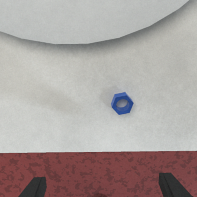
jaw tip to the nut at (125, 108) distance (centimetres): 6.2
